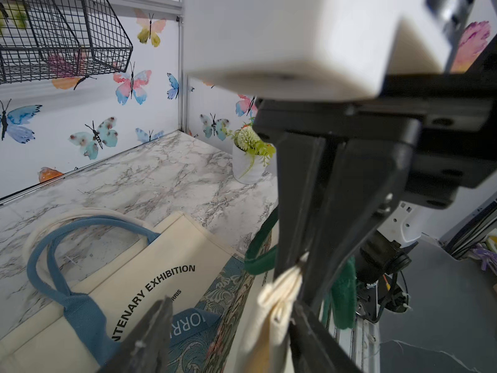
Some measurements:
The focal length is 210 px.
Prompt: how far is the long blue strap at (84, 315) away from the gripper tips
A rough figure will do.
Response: 13 inches

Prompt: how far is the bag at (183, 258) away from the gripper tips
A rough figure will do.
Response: 14 inches

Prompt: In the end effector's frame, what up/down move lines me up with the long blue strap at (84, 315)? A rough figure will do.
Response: down 8 inches

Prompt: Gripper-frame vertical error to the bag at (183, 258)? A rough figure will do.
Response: down 9 inches

